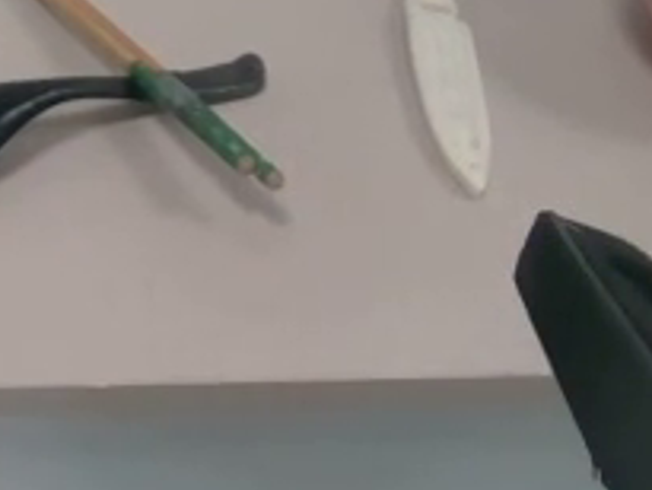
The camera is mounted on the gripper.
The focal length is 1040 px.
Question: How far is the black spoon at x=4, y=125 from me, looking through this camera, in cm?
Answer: 34.5 cm

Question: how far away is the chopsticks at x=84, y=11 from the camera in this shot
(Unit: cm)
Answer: 41.3 cm

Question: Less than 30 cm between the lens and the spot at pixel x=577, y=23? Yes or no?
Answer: no

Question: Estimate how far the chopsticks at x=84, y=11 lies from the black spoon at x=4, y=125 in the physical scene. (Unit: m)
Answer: 0.087 m

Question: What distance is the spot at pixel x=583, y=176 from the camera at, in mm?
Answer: 417 mm

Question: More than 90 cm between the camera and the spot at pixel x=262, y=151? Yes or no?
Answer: no

